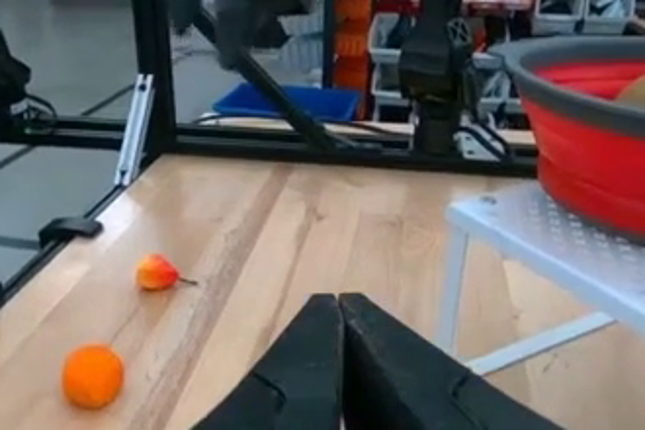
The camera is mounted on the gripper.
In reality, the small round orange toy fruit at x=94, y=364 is 4cm wide.
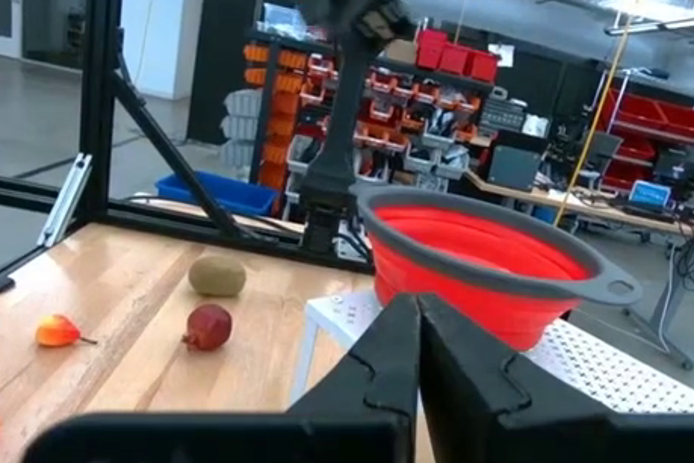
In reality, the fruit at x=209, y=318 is 4cm wide.
